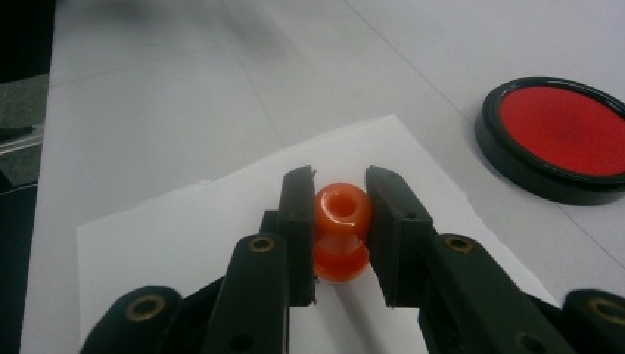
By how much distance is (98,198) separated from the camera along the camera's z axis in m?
0.136

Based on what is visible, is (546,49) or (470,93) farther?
(546,49)

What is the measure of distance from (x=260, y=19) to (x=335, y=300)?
192mm

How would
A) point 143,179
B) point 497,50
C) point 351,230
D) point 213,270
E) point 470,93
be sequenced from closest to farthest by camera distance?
point 351,230, point 213,270, point 143,179, point 470,93, point 497,50

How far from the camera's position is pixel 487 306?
5.0 centimetres

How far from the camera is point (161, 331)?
52 mm

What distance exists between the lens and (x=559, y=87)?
155 mm

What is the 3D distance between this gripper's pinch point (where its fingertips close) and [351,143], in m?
0.048

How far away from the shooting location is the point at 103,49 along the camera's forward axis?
0.201m

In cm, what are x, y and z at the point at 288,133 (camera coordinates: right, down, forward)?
(-1.1, -2.2, 15.7)

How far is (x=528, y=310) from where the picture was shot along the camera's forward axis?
49 mm

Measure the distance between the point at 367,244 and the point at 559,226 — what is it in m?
0.091

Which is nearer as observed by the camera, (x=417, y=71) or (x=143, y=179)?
(x=143, y=179)

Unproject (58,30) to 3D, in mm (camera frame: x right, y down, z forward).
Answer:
(-170, -99, 214)

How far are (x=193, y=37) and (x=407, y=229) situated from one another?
0.654ft

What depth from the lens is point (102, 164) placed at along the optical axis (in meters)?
0.147

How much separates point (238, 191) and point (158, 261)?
41 millimetres

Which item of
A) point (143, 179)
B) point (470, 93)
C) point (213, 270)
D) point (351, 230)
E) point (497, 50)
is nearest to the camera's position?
point (351, 230)

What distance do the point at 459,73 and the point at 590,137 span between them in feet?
0.239

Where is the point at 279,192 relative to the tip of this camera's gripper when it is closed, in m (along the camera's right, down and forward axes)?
(-0.022, -0.002, 0.024)

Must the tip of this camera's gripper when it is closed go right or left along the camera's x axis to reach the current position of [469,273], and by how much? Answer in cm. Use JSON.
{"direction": "right", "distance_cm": 1.9}

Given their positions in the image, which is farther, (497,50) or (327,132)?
(497,50)

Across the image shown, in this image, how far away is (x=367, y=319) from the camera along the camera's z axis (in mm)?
106

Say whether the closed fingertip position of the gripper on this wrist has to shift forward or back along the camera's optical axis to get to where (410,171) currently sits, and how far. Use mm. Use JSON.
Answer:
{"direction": "forward", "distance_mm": 29}

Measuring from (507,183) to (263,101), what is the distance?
0.406 ft

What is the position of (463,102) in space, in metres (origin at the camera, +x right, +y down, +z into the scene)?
(0.081, -0.040, 0.169)

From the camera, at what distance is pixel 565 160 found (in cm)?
12.8
